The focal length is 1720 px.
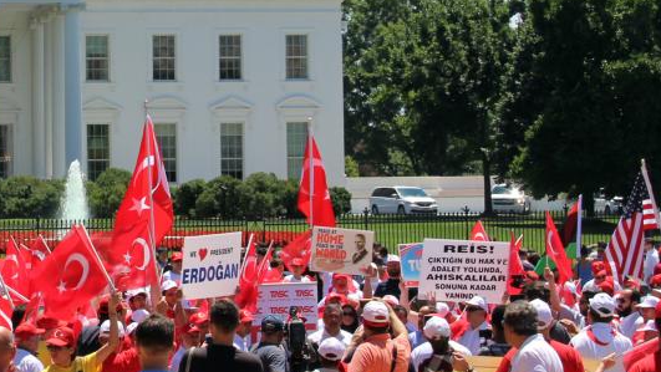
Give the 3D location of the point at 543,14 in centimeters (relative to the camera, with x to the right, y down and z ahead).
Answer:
(671, -545, 5548)

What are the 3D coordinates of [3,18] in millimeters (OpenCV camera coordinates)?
(-12130, -6248, 63182)

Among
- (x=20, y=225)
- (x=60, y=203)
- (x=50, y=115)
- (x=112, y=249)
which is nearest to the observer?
(x=112, y=249)

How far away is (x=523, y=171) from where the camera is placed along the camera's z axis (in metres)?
55.3

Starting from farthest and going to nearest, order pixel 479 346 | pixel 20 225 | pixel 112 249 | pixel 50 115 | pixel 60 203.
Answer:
pixel 50 115 > pixel 60 203 > pixel 20 225 > pixel 112 249 > pixel 479 346

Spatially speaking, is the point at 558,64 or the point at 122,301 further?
the point at 558,64

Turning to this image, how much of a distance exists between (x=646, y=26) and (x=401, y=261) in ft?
110

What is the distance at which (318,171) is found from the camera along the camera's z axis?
22.6 meters

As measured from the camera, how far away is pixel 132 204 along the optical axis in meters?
17.3

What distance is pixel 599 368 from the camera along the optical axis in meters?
11.0

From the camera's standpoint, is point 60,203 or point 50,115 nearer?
point 60,203

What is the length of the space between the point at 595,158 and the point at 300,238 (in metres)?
29.0

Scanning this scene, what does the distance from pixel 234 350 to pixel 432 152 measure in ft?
199

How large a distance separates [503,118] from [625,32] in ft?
20.8

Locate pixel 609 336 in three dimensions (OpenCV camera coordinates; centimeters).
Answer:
(208, 113, 1315)

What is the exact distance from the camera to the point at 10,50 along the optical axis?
64322 millimetres

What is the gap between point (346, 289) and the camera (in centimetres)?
1895

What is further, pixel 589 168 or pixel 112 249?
pixel 589 168

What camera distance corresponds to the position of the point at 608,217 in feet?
188

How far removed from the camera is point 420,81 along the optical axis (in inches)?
2577

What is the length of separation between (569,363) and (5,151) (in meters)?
55.4

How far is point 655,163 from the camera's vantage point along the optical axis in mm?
53247

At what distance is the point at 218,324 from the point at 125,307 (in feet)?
17.1
